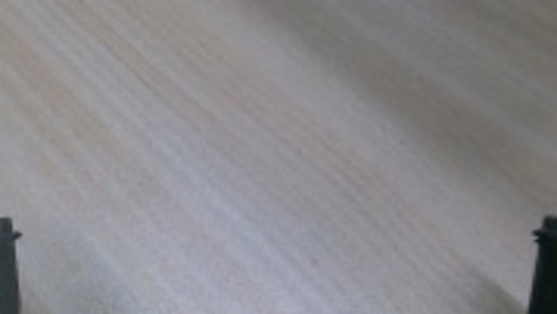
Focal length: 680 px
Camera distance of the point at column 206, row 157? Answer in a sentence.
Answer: It's 0.120 meters away.
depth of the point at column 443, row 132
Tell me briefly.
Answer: Roughly 0.127 meters from the viewpoint.
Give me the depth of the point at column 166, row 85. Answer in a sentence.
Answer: The point at column 166, row 85 sits about 0.129 meters away.
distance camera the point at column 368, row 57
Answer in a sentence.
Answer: The depth is 0.136 meters.
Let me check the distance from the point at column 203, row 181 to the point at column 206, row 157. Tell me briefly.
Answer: 0.005 meters
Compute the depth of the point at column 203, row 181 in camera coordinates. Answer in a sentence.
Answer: That's 0.117 meters.
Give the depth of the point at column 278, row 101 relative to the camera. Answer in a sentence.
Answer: It's roughly 0.129 meters from the lens.
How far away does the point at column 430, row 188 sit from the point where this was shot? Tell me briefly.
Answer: 0.120 meters.
